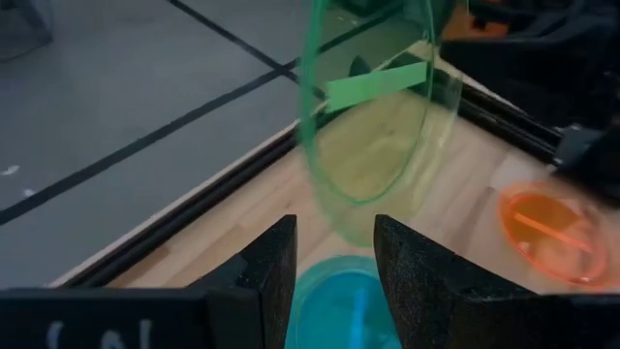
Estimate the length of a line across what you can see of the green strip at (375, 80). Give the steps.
True size ~ 1.3 cm
Opposite edges: (373, 71), (379, 96)
Size in the image = sqrt((379 - 373)**2 + (96 - 71)**2) = 26 px
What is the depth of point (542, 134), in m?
0.527
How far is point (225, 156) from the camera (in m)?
1.551
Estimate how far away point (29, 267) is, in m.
1.122
